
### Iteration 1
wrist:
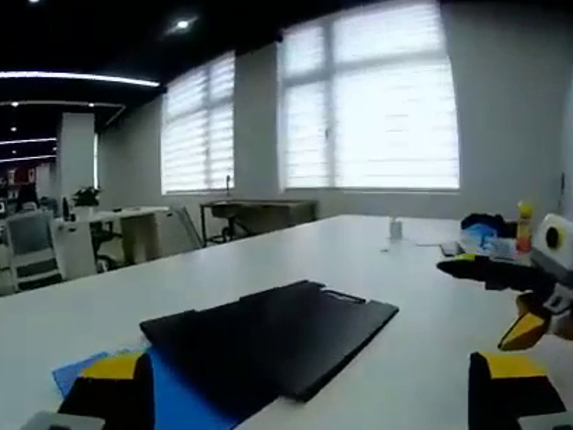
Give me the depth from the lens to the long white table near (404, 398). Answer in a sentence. Measured from the camera, the long white table near (404, 398) is 0.9 feet away.

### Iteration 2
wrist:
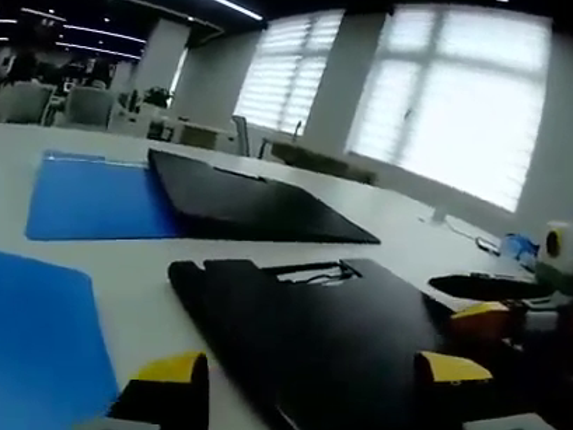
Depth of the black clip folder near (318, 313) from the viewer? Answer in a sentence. Along the camera's viewing axis, the black clip folder near (318, 313) is 0.6 feet out.
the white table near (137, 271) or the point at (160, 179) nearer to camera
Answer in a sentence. Between the white table near (137, 271) and the point at (160, 179), the one that comes first in depth is the white table near (137, 271).
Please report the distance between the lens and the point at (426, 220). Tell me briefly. The point at (426, 220) is at a depth of 3.1 feet.

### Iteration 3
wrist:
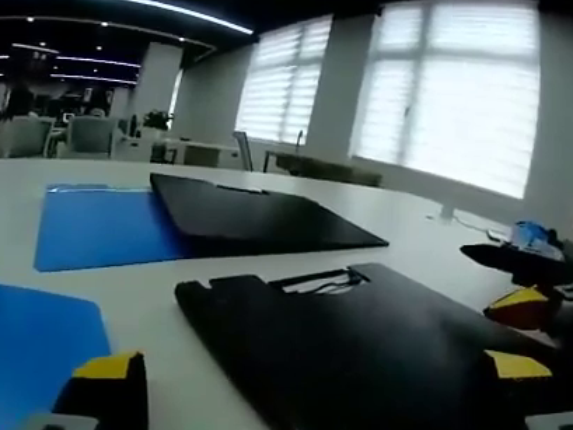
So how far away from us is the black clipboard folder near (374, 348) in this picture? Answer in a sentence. The black clipboard folder near (374, 348) sits 0.5 feet from the camera.
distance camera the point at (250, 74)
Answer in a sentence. Judging by eye, the point at (250, 74) is 14.4 feet from the camera.

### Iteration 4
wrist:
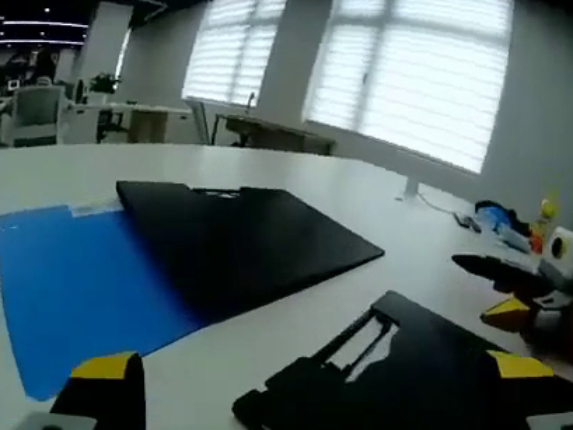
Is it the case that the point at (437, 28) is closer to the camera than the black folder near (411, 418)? No.
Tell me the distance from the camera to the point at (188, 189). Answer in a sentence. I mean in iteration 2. The camera sees the point at (188, 189) at a depth of 1.1 feet.

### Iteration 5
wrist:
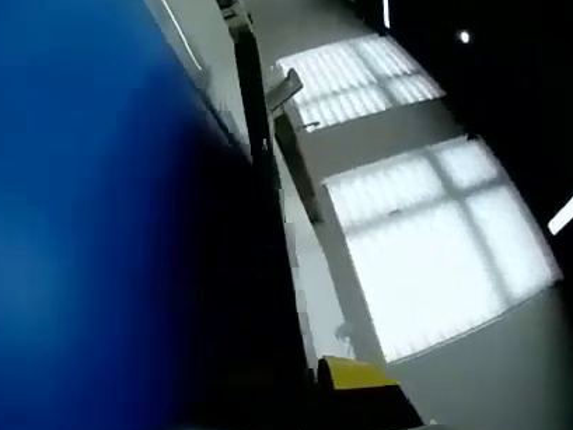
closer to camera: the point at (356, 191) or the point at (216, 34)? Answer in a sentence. Out of the point at (356, 191) and the point at (216, 34), closest to the camera is the point at (216, 34).
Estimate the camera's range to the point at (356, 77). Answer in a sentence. The camera sees the point at (356, 77) at a depth of 11.3 feet.
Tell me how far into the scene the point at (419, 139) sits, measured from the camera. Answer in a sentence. The distance from the camera to the point at (419, 139) is 9.0 feet.
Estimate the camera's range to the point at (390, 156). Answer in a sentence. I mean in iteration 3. The distance from the camera to the point at (390, 156) is 8.3 feet.
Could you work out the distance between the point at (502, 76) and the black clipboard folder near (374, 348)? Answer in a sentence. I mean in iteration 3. Taking depth into account, the point at (502, 76) and the black clipboard folder near (374, 348) are 8.3 feet apart.
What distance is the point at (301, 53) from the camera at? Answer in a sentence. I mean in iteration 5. The point at (301, 53) lies at roughly 13.0 feet from the camera.
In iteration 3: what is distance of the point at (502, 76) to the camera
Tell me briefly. The camera depth at the point at (502, 76) is 5.5 feet.
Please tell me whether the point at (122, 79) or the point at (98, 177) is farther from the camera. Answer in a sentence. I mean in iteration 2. Between the point at (122, 79) and the point at (98, 177), the more distant from the lens is the point at (122, 79).
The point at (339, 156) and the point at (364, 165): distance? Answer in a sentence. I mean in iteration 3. The point at (364, 165) lies at a distance from the point at (339, 156) of about 1.1 feet.
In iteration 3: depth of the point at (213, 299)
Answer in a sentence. Measured from the camera, the point at (213, 299) is 0.6 feet away.
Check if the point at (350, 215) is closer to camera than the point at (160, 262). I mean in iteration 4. No.
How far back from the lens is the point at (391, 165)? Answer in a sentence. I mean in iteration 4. The range from the camera to the point at (391, 165) is 7.6 feet.
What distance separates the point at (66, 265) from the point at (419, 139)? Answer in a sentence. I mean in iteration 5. The distance of the point at (66, 265) from the point at (419, 139) is about 10.2 feet.
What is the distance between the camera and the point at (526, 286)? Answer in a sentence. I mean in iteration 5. Along the camera's viewing axis, the point at (526, 286) is 6.0 feet out.
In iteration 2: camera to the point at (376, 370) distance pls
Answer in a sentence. The point at (376, 370) appears at a camera distance of 0.4 feet.
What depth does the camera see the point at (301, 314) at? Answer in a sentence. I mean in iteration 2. The distance between the lens and the point at (301, 314) is 0.6 feet.
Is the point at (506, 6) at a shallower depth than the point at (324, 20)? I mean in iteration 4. Yes.
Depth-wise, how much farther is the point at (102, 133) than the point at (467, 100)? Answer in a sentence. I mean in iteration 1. The range offset of the point at (102, 133) beyond the point at (467, 100) is 12.6 feet.
